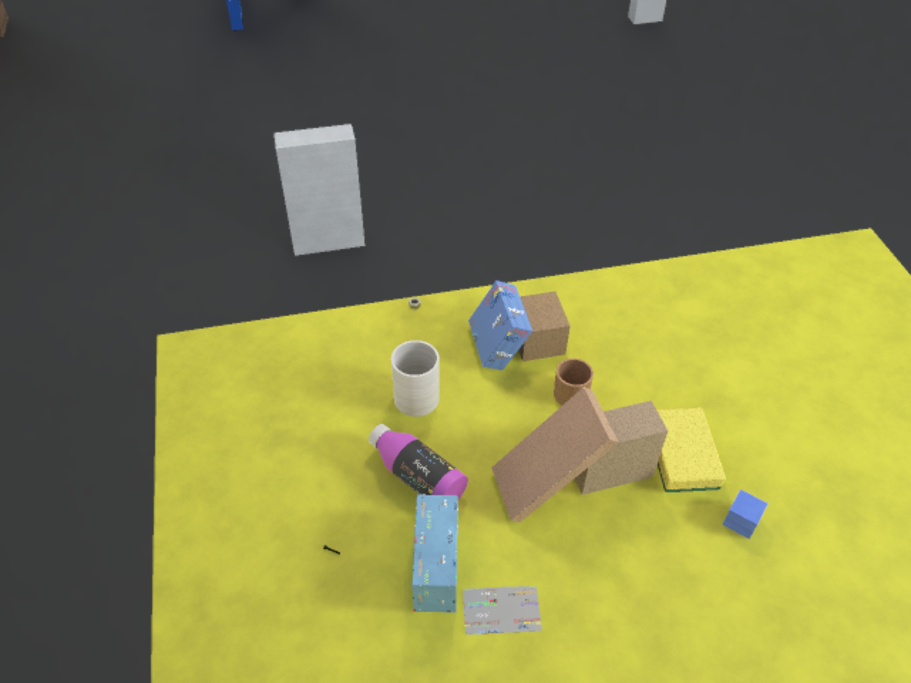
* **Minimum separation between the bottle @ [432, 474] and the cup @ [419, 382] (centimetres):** 4.7 cm
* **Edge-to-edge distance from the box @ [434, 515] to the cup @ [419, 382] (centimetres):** 16.3 cm
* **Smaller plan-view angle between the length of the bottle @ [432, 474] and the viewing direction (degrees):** 49°
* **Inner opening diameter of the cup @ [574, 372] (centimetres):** 4.4 cm
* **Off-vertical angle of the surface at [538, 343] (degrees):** 0°
